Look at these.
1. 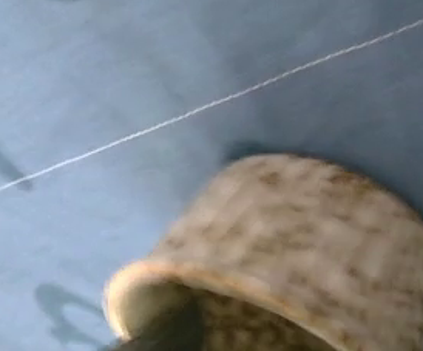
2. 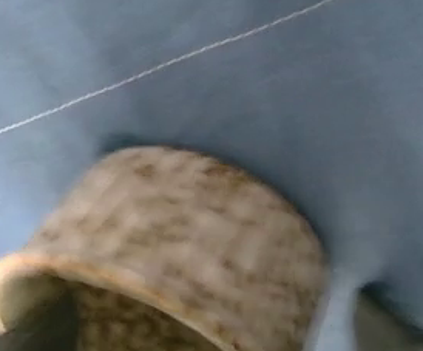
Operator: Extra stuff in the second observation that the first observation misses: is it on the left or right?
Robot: right
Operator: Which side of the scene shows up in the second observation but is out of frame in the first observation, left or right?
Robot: right
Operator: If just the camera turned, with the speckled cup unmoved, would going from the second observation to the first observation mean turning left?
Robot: yes
